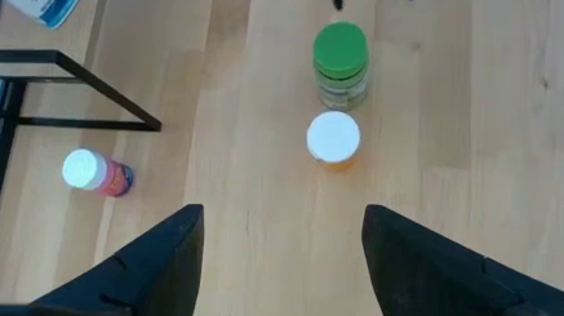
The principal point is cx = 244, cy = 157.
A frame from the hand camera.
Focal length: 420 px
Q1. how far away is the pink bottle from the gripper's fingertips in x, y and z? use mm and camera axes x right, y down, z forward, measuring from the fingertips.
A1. (-151, -1, 296)

